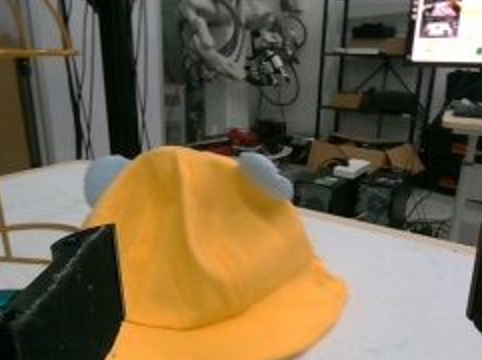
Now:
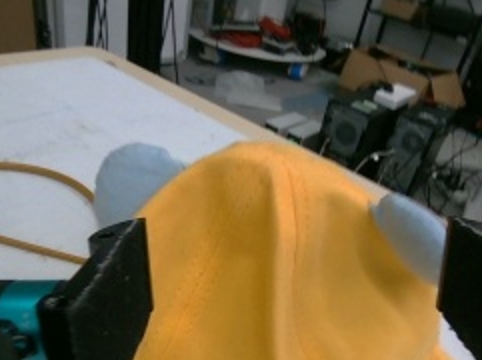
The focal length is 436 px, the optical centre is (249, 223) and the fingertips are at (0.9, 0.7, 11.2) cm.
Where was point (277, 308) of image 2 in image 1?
[189, 222]
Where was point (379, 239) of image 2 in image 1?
[246, 182]
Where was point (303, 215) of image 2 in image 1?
[196, 171]
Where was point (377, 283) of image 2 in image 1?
[254, 210]
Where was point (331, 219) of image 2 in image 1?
[214, 173]
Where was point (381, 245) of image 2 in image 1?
[249, 186]
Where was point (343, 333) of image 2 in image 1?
[236, 238]
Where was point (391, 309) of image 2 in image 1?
[264, 224]
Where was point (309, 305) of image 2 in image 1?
[211, 223]
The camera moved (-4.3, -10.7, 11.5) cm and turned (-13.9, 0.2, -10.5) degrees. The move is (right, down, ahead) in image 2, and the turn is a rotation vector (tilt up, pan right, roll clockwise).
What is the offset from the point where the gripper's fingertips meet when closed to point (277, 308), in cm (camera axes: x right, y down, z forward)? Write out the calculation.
Same point in image 1: (189, 222)
Lens distortion: small
Corrected for the turn = (189, 222) rotated by (13.9, -0.2, 10.5) degrees = (197, 103)
Shift in y = 103 - 308 = -205 px
Pixels from centre = 103 - 223 = -120 px
Depth = (focal length × move down - pixels from centre × move ahead) / shift = (436 × (-10.7) - (-120) × 11.5) / (-205) = (-4665.2 - (-1380)) / (-205) = -3285.2 / (-205) = 16.0 cm
Right of the camera = (x - centre x) × depth / focal length = (277 - 249) × 16.0 / 436 = 1.0 cm
Down from the camera = (y - centre y) × depth / focal length = (308 - 223) × 16.0 / 436 = 3.1 cm
Offset = (right, down, depth) - fingertips = (1.0, 3.1, 16.0) - (0.9, 0.7, 11.2) = (0.1, 2.4, 4.8) cm
Between the fingers? no
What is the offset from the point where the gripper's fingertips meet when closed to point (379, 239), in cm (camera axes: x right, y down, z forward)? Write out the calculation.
Same point in image 1: (246, 182)
Lens distortion: small
Corrected for the turn = (246, 182) rotated by (13.9, -0.2, 10.5) degrees = (262, 71)
Shift in y = 71 - 239 = -168 px
Pixels from centre = 71 - 223 = -152 px
Depth = (focal length × move down - pixels from centre × move ahead) / shift = (436 × (-10.7) - (-152) × 11.5) / (-168) = (-4665.2 - (-1748)) / (-168) = -2917.2 / (-168) = 17.4 cm
Right of the camera = (x - centre x) × depth / focal length = (379 - 249) × 17.4 / 436 = 5.2 cm
Down from the camera = (y - centre y) × depth / focal length = (239 - 223) × 17.4 / 436 = 0.6 cm
Offset = (right, down, depth) - fingertips = (5.2, 0.6, 17.4) - (0.9, 0.7, 11.2) = (4.3, -0.1, 6.2) cm
Between the fingers? no
